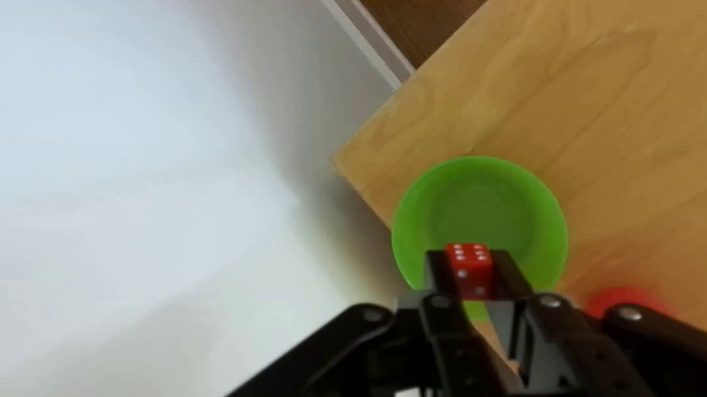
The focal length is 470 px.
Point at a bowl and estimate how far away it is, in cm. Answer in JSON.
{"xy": [482, 207], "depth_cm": 36.2}
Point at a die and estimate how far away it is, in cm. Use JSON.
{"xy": [471, 262], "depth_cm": 15.6}
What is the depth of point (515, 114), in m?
0.335
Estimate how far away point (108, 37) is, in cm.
35.9
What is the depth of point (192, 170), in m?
0.347
